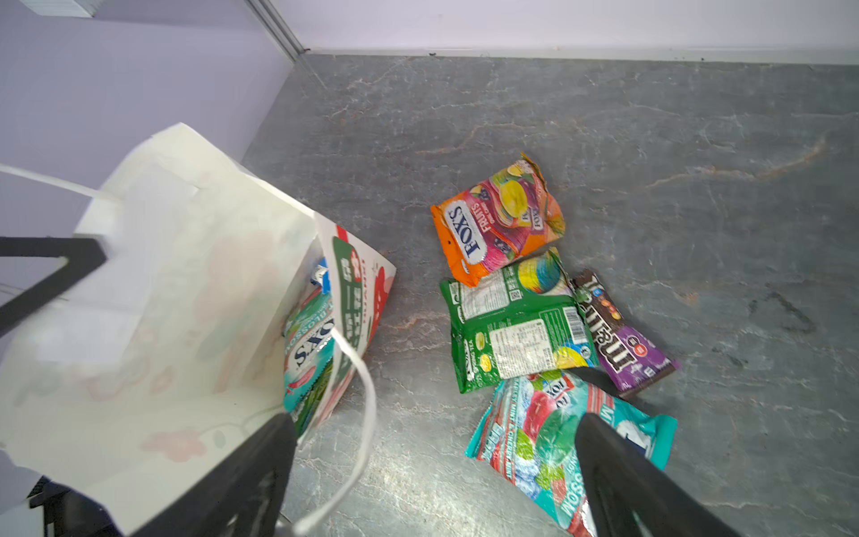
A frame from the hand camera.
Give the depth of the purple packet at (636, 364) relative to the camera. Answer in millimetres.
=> Roughly 297 millimetres from the viewpoint.
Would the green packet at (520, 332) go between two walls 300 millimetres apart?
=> yes
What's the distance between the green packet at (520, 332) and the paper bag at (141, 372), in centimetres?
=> 33.3 centimetres
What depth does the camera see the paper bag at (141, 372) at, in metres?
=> I'd say 0.236 metres.
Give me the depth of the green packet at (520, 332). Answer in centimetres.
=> It's 32.1 centimetres away.
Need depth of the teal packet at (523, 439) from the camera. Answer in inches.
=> The camera is 11.8 inches from the teal packet at (523, 439).
